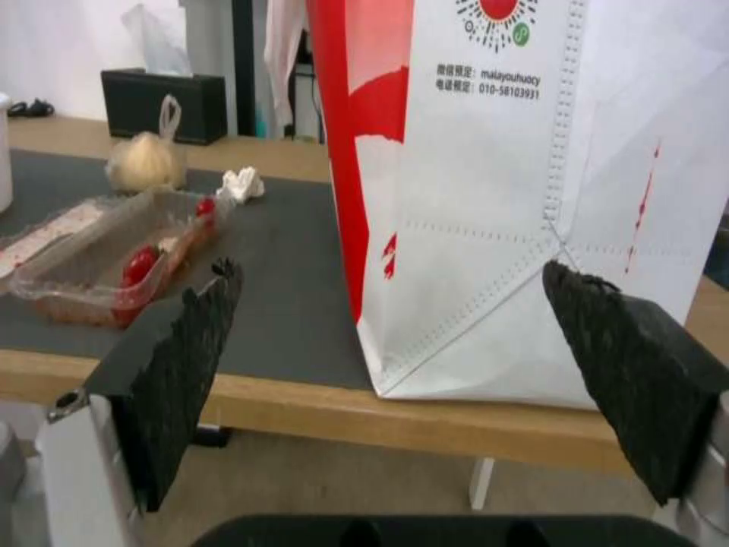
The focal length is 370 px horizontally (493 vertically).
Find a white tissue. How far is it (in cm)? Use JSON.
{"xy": [241, 184], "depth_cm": 49.3}
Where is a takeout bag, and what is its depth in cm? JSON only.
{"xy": [507, 135], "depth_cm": 20.1}
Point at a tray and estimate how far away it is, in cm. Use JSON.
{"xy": [74, 298], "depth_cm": 26.7}
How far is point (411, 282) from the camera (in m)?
0.227
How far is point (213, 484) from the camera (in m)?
1.100
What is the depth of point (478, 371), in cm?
23.7
